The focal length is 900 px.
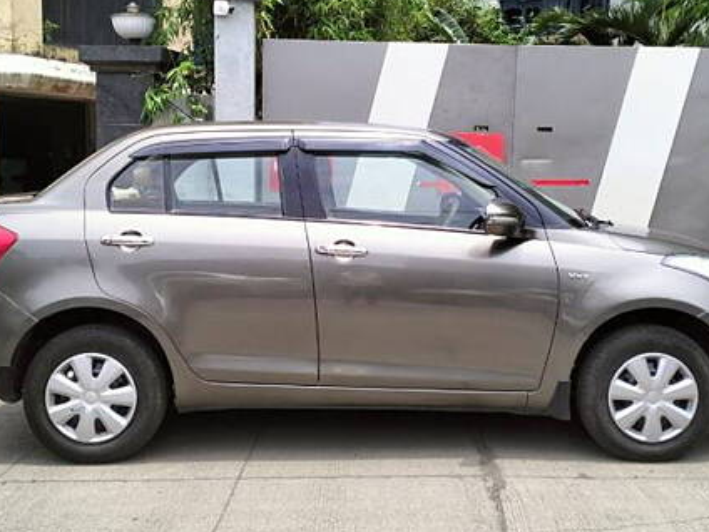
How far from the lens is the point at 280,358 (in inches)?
181

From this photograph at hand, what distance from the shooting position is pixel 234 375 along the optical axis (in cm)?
462

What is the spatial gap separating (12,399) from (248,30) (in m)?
4.73

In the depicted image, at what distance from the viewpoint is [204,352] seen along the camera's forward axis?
4594 mm

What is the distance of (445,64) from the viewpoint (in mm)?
8496

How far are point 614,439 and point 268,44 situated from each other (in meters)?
5.24

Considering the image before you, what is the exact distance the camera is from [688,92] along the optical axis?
8631mm

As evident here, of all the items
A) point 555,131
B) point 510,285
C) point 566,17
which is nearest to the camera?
point 510,285

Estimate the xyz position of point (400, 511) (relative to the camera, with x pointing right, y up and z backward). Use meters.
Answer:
(0.21, -1.11, -4.10)

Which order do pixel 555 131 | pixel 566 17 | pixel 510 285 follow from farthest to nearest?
pixel 566 17 > pixel 555 131 > pixel 510 285

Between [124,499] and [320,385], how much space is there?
109 centimetres

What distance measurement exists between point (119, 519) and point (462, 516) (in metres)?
1.53

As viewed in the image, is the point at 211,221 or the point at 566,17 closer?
the point at 211,221

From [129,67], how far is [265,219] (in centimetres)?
496

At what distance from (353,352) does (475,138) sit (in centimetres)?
451

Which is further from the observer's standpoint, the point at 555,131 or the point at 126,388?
the point at 555,131

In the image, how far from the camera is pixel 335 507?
415cm

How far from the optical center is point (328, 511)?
13.5 feet

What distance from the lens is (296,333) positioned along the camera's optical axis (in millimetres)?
4555

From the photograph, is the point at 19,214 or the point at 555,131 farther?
the point at 555,131

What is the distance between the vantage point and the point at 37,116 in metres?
19.0

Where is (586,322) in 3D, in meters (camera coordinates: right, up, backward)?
(1.16, -0.28, -4.51)

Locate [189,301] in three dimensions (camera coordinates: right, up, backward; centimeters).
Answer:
(-83, -18, -455)
